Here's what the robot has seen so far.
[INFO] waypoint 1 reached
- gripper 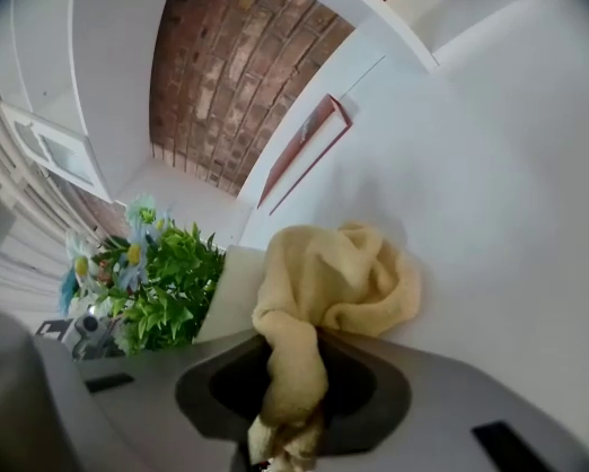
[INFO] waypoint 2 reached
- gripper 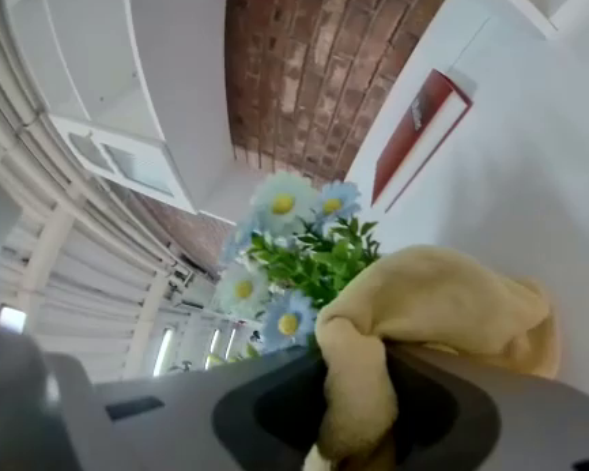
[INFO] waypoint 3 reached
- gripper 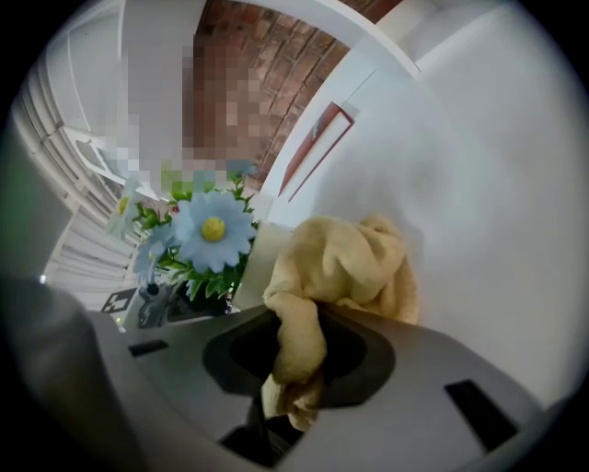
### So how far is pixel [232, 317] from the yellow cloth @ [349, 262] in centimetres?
Pixel [232, 317] and the yellow cloth @ [349, 262] are 8.2 cm apart.

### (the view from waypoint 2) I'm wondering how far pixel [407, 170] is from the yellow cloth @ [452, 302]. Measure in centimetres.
A string stretched from the yellow cloth @ [452, 302] to pixel [407, 170] would measure 27.7 cm.

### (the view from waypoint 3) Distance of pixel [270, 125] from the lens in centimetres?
Pixel [270, 125] has a depth from the camera of 46.2 cm.

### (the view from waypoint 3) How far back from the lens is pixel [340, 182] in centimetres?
From where the picture was taken, pixel [340, 182] is about 18.6 cm away.

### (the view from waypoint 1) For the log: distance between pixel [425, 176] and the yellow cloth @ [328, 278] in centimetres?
The segment joining pixel [425, 176] and the yellow cloth @ [328, 278] has a length of 9.7 cm.

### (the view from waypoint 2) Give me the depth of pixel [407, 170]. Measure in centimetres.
The depth at pixel [407, 170] is 29.5 cm.

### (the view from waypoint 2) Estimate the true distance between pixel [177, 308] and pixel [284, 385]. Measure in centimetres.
Going straight from pixel [177, 308] to pixel [284, 385] covers 450.2 cm.

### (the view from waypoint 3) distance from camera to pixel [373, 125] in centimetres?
The distance from the camera to pixel [373, 125] is 15.4 cm.

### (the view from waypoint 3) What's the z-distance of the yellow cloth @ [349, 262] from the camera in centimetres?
Along the camera's viewing axis, the yellow cloth @ [349, 262] is 9.3 cm out.

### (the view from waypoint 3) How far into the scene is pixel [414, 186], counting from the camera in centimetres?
Pixel [414, 186] is at a depth of 8.6 cm.

